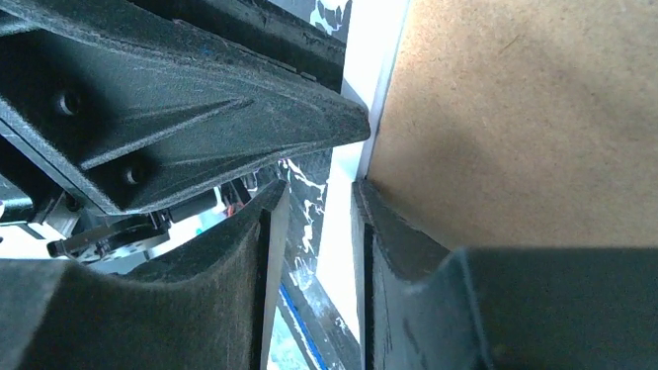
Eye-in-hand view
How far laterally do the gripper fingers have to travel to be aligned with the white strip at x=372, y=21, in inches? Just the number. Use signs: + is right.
0.7

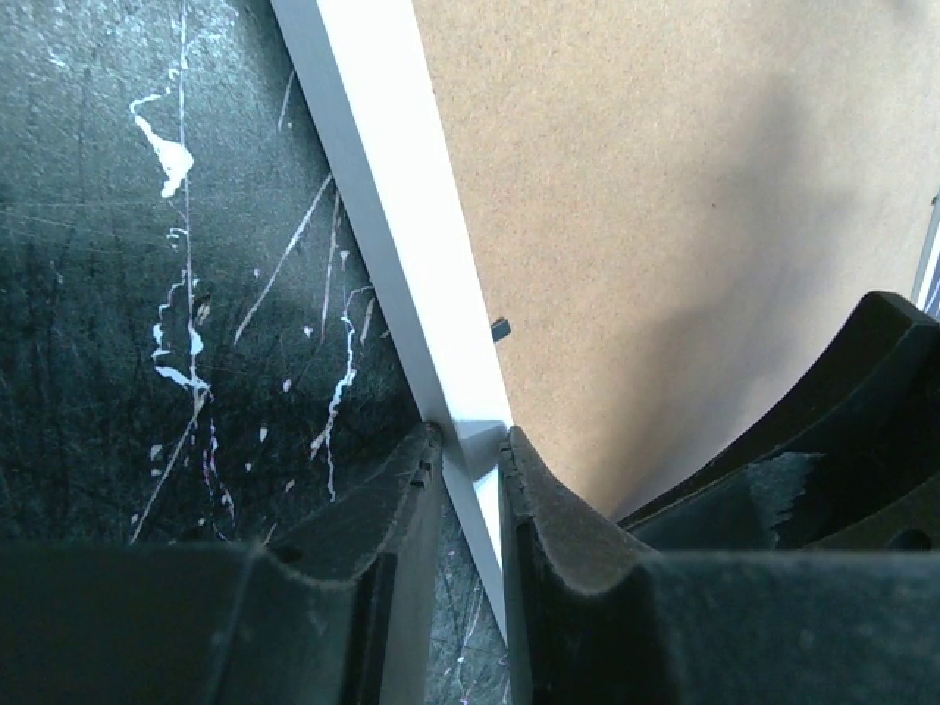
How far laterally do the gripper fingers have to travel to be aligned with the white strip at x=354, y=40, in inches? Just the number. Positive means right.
-0.6

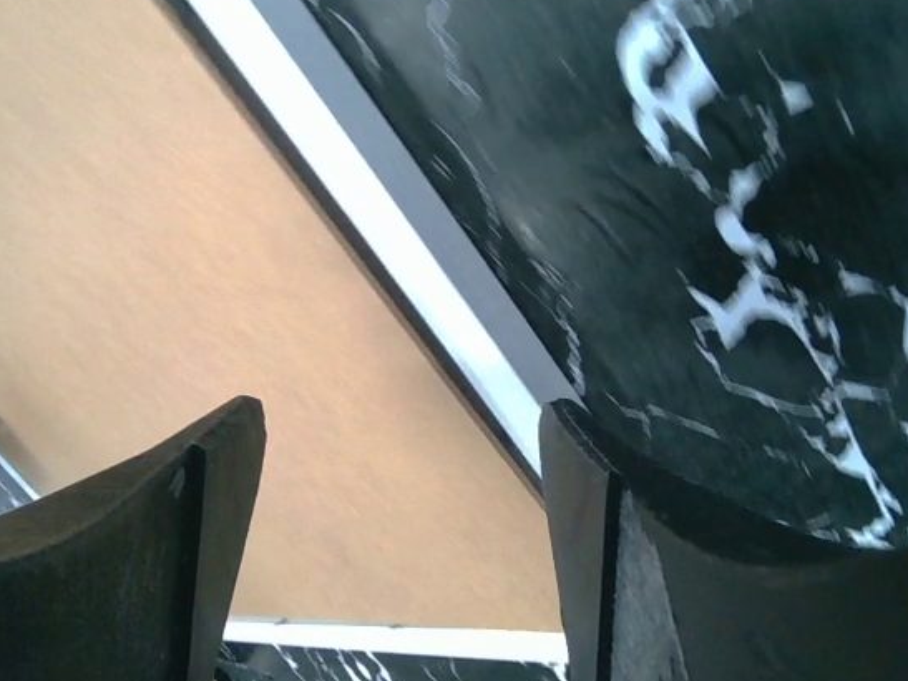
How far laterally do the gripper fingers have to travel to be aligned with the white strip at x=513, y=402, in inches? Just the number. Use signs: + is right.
1.2

